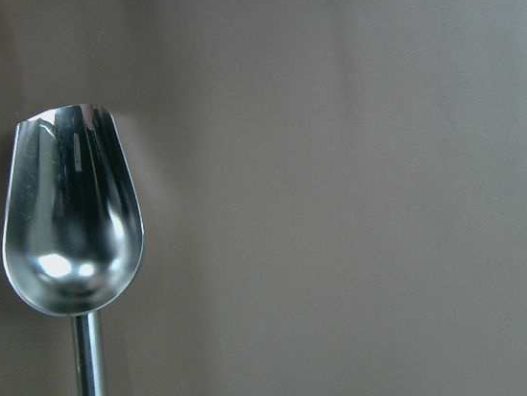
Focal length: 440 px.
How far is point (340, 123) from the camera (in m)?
0.33
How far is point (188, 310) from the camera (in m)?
0.34
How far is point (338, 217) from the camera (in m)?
0.34
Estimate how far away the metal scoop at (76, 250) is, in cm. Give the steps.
Actual size ~ 9.2 cm
Opposite edges: (3, 250), (141, 250)
Size in pixels = 141 - 3 = 138 px
Distance from the camera = focal length * actual size / size in pixels = 440 * 9.2 / 138 = 29.3 cm
